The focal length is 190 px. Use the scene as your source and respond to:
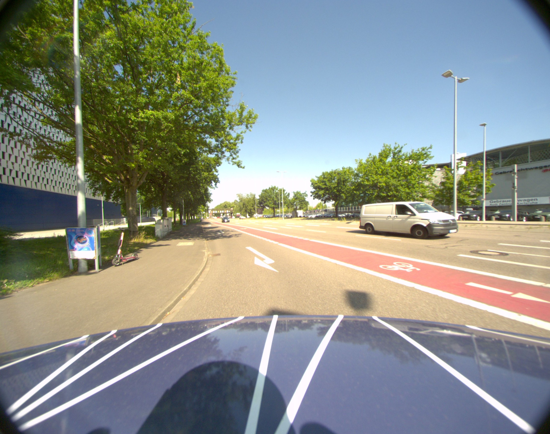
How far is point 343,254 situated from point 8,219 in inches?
1217

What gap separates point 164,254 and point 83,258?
11.7 ft

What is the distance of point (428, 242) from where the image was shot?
9.32 metres

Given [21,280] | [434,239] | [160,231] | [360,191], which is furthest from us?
[360,191]

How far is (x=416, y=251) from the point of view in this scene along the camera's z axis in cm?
755

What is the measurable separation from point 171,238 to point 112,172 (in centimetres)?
749

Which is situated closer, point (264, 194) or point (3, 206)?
point (3, 206)

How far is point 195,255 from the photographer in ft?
28.3

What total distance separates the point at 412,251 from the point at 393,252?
0.86m

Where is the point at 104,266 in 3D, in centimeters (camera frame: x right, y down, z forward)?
(-590, 162, 665)

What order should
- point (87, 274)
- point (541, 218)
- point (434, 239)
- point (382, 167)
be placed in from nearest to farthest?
point (87, 274), point (434, 239), point (541, 218), point (382, 167)

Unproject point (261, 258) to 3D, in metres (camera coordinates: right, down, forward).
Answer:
(-0.57, 1.59, 7.77)

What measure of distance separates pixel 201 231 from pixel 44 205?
1983 cm

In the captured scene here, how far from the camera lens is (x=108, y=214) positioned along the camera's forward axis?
3925 centimetres

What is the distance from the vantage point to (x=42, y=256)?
26.9 ft

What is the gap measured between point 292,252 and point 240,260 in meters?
2.45

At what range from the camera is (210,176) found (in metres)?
21.4

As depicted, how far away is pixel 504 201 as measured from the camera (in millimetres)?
31680

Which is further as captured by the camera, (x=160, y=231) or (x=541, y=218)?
(x=541, y=218)

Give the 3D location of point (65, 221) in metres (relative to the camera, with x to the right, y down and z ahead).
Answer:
(-29.08, 0.32, 26.60)

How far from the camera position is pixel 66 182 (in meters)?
27.1

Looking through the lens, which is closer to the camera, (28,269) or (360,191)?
(28,269)

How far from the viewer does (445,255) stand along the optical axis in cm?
678
